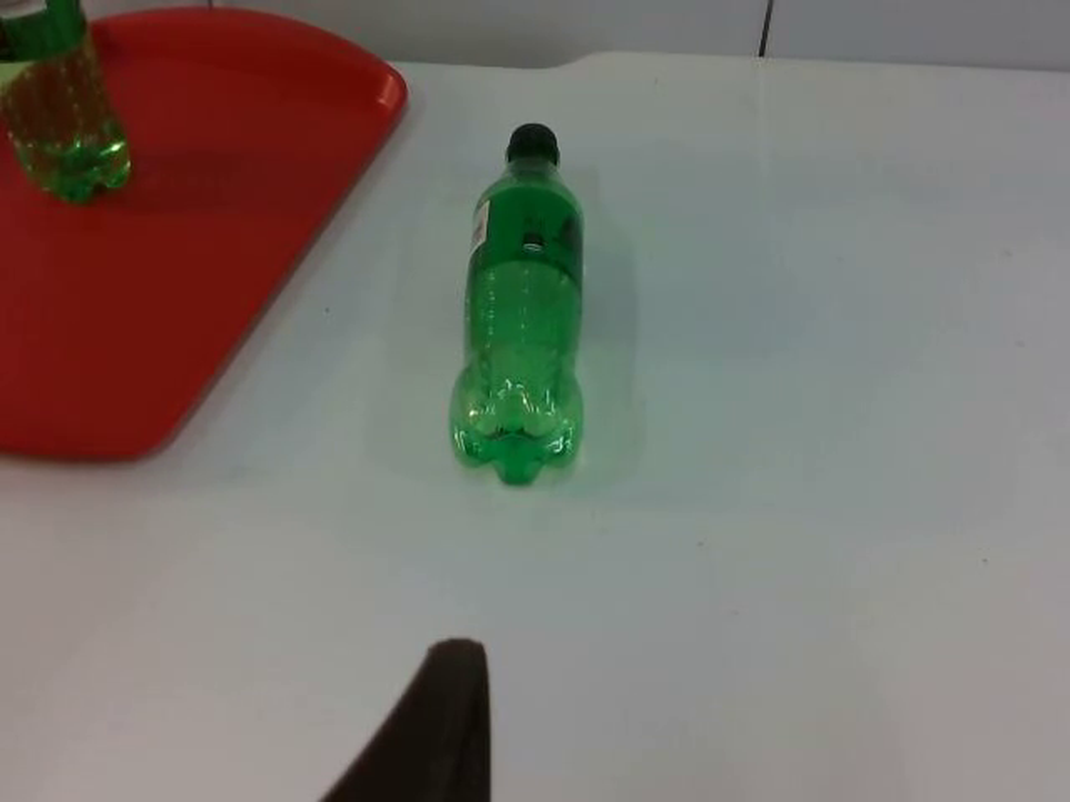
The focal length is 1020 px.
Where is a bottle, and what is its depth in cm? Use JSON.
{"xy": [519, 401], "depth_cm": 45.0}
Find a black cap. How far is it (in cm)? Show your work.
Position in the image: (532, 141)
Edges: (511, 141), (557, 145)
Apparent size = sqrt((557 - 511)^2 + (145 - 141)^2) = 46 px
Real size ≈ 2.7 cm
Depth = focal length * real size / apparent size = 1020 * 2.7 / 46 = 59.9 cm
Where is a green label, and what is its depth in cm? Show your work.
Position in the image: (525, 224)
Edges: (475, 224), (581, 239)
Apparent size = sqrt((581 - 475)^2 + (239 - 224)^2) = 107 px
Real size ≈ 5.6 cm
Depth = focal length * real size / apparent size = 1020 * 5.6 / 107 = 53.4 cm
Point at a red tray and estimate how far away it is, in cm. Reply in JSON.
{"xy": [254, 112], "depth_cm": 67.9}
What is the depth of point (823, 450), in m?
0.496
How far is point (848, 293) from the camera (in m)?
0.567
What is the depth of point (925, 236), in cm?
59.7
